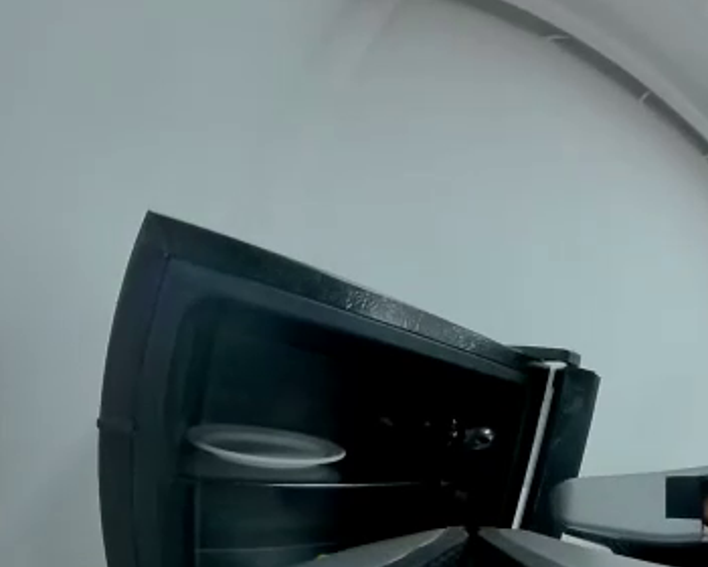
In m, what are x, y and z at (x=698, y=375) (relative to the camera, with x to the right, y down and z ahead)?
(1.497, 0.304, 0.747)

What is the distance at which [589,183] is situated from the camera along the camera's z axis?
99.2cm

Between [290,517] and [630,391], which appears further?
[630,391]

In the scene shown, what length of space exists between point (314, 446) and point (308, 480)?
2.99 inches

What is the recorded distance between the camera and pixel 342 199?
994 mm

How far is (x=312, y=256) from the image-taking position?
0.952 meters

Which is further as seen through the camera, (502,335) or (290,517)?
(502,335)

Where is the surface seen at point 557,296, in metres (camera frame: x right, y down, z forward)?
(0.672, 0.011, 0.890)

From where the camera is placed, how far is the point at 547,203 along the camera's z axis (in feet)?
3.197

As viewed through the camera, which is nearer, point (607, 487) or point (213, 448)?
point (607, 487)

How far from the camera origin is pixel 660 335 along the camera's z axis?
0.818 m

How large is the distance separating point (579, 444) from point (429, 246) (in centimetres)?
78.0

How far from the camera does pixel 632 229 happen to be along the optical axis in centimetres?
93.7

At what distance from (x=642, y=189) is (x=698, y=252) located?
1.476 ft

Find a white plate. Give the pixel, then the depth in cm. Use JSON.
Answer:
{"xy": [268, 450], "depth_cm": 29.5}

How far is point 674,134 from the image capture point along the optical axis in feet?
3.484

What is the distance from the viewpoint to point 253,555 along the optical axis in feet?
1.270

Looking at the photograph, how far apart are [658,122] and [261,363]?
2.012m
